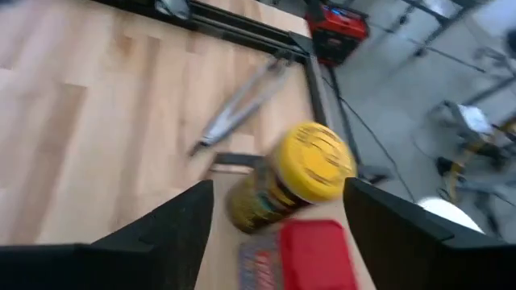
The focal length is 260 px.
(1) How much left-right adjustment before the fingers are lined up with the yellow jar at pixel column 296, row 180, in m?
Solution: 0.011 m right.
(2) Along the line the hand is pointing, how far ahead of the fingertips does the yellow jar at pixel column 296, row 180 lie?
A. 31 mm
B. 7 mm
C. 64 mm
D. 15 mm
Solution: A
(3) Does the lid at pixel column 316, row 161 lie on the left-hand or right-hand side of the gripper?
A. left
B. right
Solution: B
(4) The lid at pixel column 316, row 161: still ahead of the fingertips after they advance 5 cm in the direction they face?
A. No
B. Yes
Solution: A
